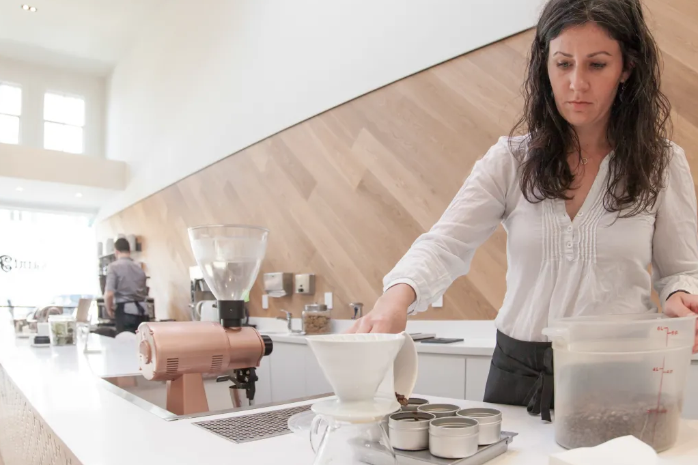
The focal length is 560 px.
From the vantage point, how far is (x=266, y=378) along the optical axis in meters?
3.93

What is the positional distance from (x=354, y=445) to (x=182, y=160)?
6348mm

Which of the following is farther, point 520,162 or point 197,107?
point 197,107

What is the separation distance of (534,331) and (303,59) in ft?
12.2

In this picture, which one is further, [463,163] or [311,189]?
[311,189]

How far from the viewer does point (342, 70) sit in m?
4.05

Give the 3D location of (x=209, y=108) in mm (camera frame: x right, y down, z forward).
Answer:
(-1513, -1346, 6015)

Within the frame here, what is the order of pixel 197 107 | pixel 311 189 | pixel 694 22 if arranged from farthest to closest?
pixel 197 107
pixel 311 189
pixel 694 22

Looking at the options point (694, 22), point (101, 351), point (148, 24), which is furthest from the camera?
point (148, 24)

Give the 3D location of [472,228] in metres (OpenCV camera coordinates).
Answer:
(0.29, -0.01, 1.31)

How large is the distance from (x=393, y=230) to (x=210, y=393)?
2168 mm

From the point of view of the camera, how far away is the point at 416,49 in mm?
3423

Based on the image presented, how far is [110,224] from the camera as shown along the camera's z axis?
9.34m

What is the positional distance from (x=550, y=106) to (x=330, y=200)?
2935mm

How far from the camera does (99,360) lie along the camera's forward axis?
8.20ft

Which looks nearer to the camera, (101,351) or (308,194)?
(101,351)

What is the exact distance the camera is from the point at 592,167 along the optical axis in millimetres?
1253

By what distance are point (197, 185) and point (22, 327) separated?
2566 mm

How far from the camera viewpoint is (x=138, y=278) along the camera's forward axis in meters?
6.53

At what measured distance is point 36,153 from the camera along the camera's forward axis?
8124mm

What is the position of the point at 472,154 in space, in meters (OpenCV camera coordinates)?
(0.69, -0.43, 3.08)

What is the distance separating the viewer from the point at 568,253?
1192 mm

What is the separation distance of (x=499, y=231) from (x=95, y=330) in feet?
14.3
